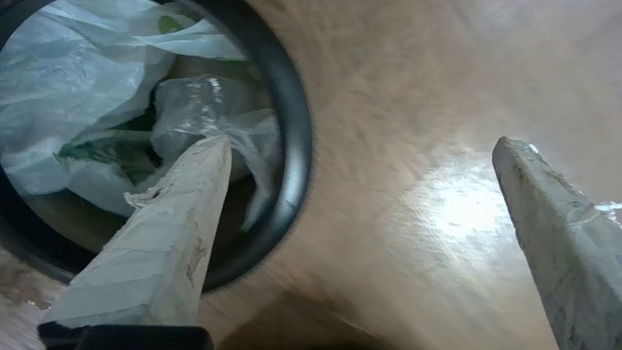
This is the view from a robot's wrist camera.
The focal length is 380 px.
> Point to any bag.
(103, 104)
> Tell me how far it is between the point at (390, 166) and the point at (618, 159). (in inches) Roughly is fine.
about 14in
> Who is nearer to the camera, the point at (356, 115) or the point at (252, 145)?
the point at (252, 145)
